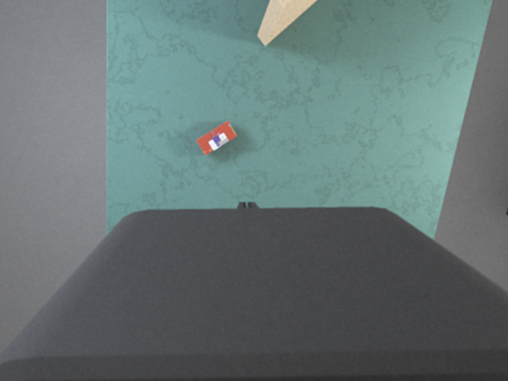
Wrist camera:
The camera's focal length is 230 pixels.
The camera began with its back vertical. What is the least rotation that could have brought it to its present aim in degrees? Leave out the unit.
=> 76
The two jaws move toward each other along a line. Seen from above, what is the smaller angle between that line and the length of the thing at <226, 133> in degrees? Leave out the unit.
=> 30
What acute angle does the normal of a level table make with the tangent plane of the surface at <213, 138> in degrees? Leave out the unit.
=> 90
